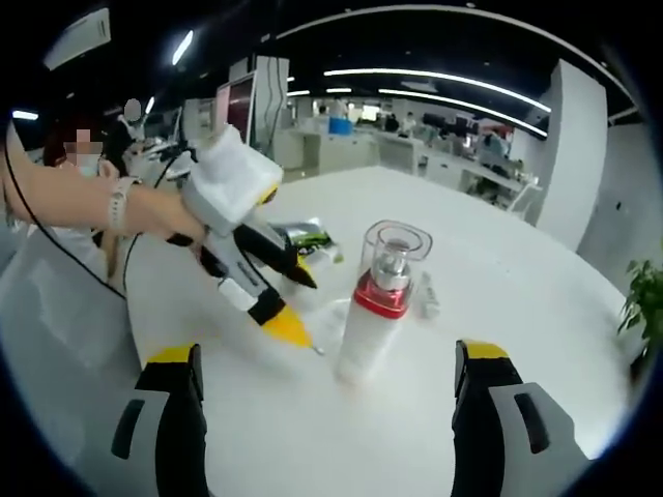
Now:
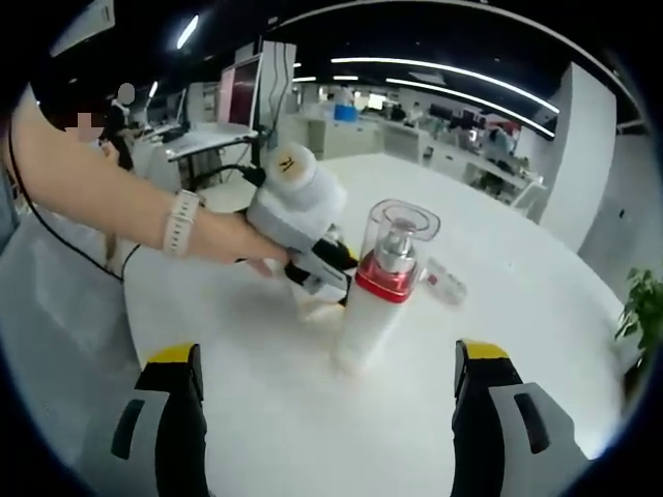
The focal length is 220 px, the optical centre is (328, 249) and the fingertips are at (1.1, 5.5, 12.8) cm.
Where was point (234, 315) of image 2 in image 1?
[235, 327]
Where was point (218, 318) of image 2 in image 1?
[219, 329]
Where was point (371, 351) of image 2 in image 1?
[371, 364]
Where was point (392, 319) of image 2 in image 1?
[390, 334]
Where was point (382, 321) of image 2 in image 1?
[381, 336]
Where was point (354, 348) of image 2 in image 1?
[355, 361]
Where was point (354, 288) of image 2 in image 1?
[353, 305]
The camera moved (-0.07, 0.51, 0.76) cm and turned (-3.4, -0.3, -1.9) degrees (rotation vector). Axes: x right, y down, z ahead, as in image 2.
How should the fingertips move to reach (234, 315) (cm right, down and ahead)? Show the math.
Same point in image 1: (235, 327)
Lens distortion: too large to triangulate
Depth by eye ≈ 23.9 cm
Right of the camera ≈ -11.3 cm
Down from the camera ≈ 7.9 cm
From the fingertips = (right, down, depth) − fingertips = (-11.3, 7.9, 23.9) − (1.1, 5.5, 12.8) = (-12.4, 2.4, 11.1) cm
Between the fingers? no
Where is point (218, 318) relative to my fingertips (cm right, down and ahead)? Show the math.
Same point in image 1: (219, 329)
Lens distortion: too large to triangulate
Depth by eye ≈ 23.1 cm
Right of the camera ≈ -13.2 cm
Down from the camera ≈ 8.3 cm
From the fingertips = (right, down, depth) − fingertips = (-13.2, 8.3, 23.1) − (1.1, 5.5, 12.8) = (-14.3, 2.8, 10.3) cm
Between the fingers? no
